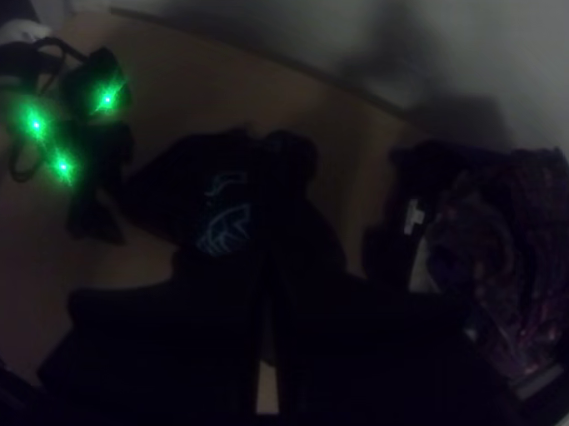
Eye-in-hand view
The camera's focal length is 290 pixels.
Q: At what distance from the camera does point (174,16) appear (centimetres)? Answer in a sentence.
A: Point (174,16) has a depth from the camera of 62.2 cm.
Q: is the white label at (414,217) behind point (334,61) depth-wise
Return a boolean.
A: False
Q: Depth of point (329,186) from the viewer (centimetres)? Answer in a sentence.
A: The camera sees point (329,186) at a depth of 42.9 cm.
